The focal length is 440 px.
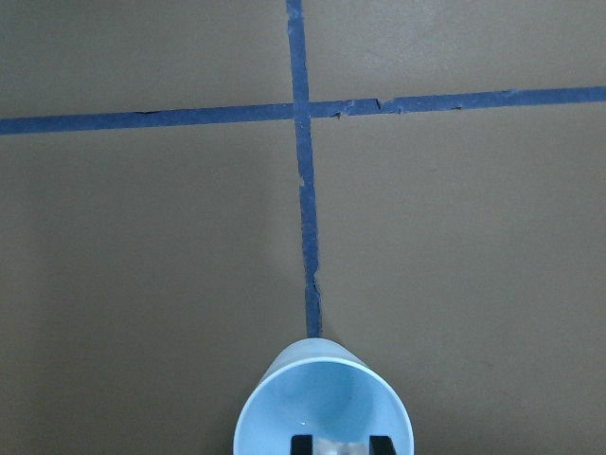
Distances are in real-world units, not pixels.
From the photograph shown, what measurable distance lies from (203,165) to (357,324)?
0.137 m

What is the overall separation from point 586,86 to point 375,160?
5.63 inches

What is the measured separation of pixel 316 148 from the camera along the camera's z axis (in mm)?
272

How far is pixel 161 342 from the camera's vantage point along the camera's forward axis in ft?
0.877

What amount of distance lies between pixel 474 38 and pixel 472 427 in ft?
0.795

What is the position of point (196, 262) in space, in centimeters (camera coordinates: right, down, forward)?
(-6.6, 2.2, 26.9)

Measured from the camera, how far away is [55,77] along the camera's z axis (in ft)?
0.883

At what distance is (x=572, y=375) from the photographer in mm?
272

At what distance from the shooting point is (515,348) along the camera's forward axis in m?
0.272

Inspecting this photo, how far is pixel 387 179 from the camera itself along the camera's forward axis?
27.2 cm

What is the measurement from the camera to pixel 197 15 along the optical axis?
0.892ft

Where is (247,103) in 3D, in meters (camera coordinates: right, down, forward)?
(-0.035, -0.076, 0.271)

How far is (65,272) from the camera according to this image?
267 mm

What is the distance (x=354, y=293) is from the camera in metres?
0.270

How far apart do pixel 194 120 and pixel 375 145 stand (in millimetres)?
113

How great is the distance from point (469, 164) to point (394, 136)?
0.164 ft

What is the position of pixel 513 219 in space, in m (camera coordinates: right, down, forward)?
(0.131, -0.004, 0.274)

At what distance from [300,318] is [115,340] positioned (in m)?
0.114
